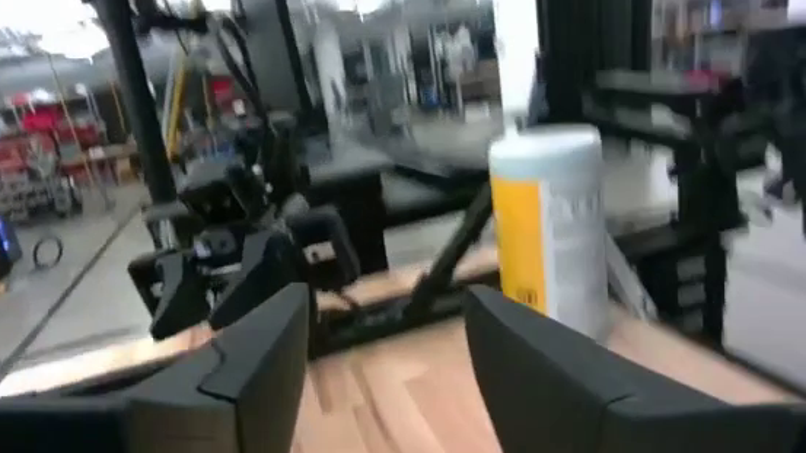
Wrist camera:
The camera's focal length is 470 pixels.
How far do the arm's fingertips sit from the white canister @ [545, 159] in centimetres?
38

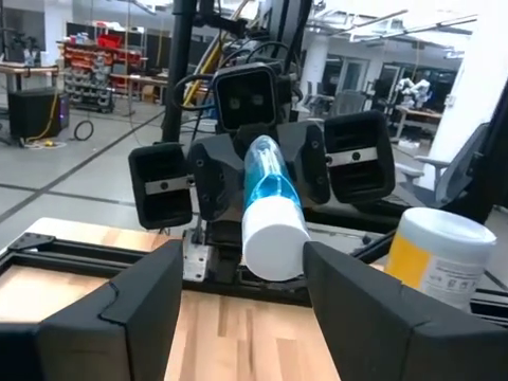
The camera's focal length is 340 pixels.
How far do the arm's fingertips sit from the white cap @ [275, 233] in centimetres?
1

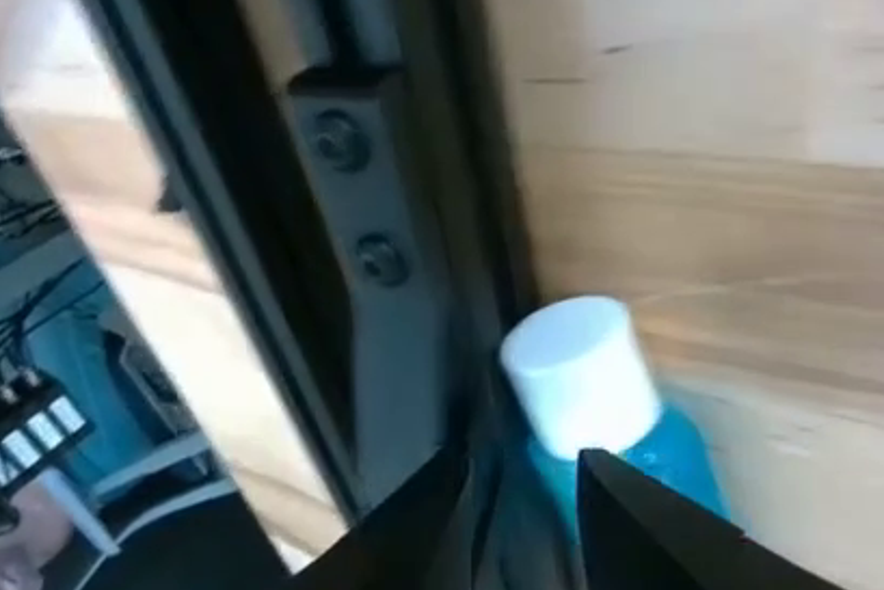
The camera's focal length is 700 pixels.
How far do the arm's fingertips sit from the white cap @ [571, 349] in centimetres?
2

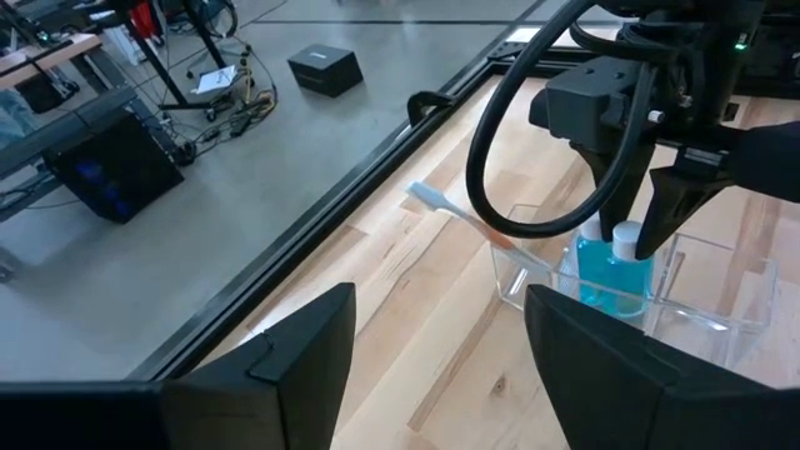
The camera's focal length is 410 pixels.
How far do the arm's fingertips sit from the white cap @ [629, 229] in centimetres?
23

